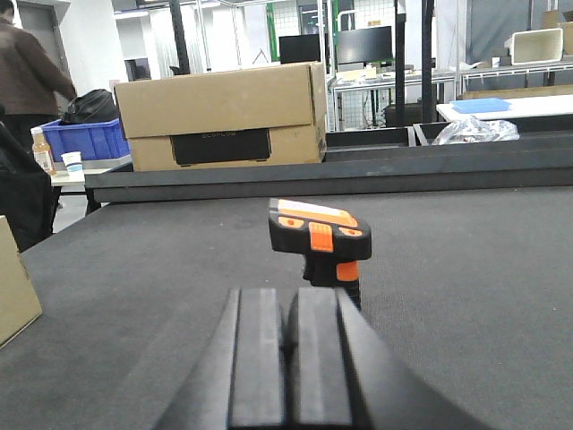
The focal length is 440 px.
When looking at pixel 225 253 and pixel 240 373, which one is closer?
pixel 240 373

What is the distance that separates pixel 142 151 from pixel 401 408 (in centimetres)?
112.1

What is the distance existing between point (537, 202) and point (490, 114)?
129.1 centimetres

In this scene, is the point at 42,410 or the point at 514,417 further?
the point at 42,410

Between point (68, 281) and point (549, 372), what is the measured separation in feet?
2.27

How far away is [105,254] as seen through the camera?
83.9 cm

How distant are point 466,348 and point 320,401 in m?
0.46

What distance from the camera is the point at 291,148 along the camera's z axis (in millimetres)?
1055

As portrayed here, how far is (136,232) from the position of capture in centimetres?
93.9

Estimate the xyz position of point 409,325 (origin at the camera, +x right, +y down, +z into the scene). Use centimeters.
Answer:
(14.7, 14.7, 52.4)

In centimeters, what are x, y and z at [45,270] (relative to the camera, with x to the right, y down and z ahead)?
(-42.8, 12.5, 79.8)

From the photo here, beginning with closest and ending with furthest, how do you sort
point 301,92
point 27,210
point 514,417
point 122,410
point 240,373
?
point 240,373 < point 514,417 < point 122,410 < point 301,92 < point 27,210

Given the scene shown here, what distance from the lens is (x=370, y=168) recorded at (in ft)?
3.25

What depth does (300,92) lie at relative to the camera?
1005 mm

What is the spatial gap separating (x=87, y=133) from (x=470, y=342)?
1740 mm

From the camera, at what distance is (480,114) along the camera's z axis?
2007 millimetres

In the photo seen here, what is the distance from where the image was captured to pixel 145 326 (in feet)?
1.92

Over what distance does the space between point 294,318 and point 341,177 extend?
0.93 meters

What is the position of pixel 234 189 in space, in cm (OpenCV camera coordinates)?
(-12.4, -2.8, 107.9)

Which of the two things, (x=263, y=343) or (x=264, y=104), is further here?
(x=264, y=104)

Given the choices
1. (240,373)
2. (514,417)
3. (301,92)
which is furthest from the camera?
(301,92)

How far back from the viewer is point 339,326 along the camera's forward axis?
9.5 cm

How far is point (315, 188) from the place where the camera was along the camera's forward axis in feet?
3.39
